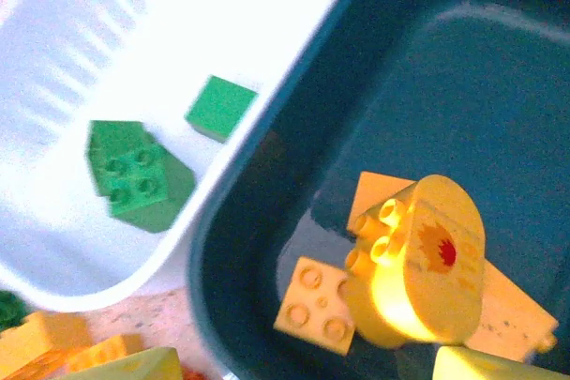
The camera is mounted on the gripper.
If someone blew on the white tray at [56, 272] from the side facing away from the middle of the photo, which way would it drift in the image, right or left?
right
Sliding the white tray at [56, 272] straight sideways out of the frame, which way is the shorter trip, left or right?
left
